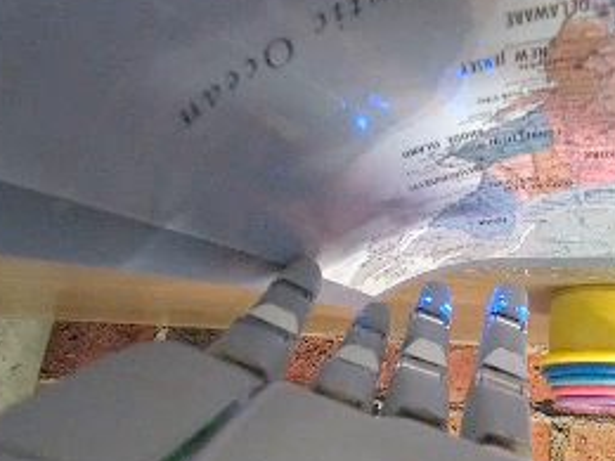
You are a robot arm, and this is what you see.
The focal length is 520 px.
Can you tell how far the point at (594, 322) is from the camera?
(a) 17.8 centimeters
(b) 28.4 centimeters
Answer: b
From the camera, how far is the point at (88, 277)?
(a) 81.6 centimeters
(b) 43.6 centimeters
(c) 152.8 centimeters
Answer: b
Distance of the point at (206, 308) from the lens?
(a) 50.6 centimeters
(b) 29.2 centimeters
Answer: a
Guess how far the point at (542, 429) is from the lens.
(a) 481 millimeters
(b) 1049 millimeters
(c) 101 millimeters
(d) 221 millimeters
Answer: a
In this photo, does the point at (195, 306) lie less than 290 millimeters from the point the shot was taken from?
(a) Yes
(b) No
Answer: b
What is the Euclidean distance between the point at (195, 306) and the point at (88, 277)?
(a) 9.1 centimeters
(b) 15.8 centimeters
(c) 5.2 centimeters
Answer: a
